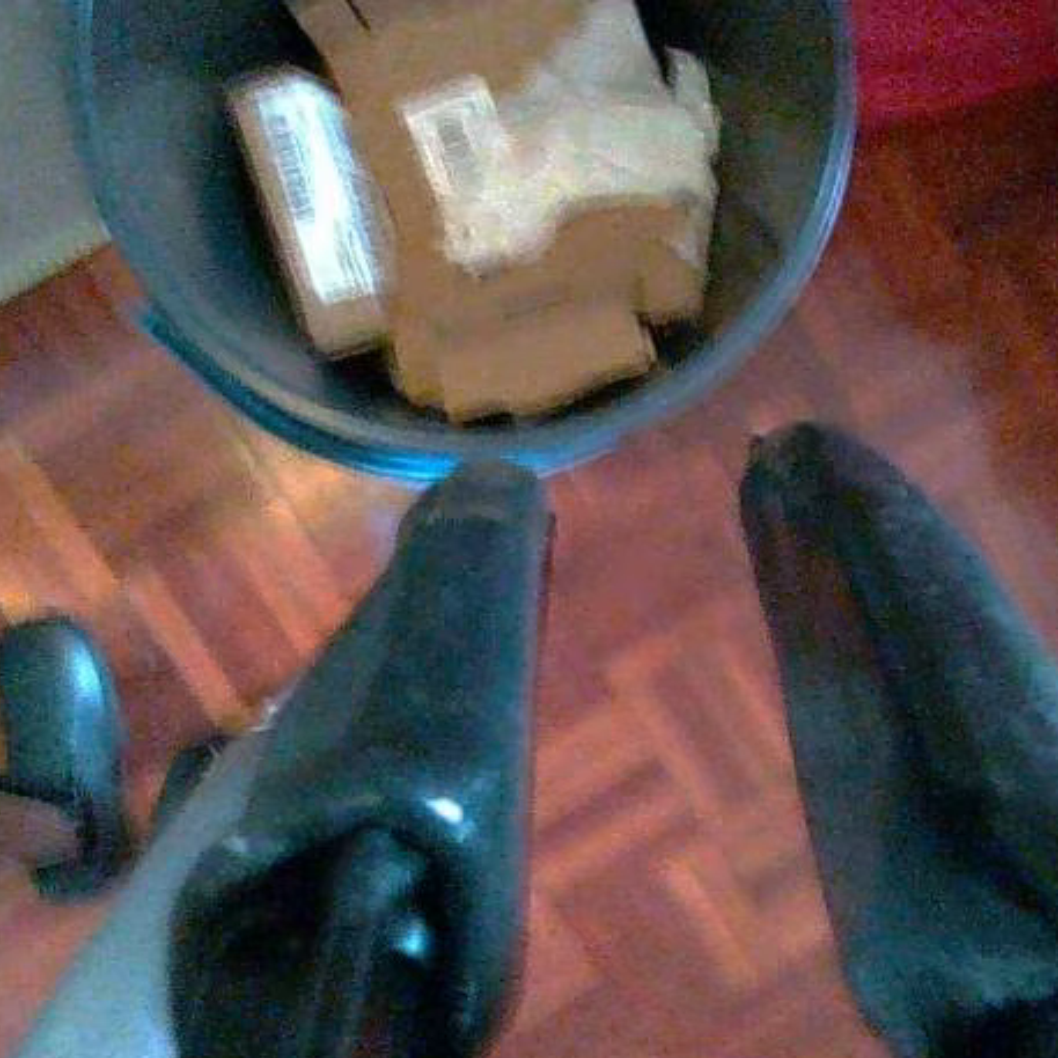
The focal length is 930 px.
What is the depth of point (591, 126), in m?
0.46
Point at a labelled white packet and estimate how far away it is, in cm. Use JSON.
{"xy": [309, 211], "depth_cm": 43.8}
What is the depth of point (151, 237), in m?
0.35
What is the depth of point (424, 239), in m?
0.45
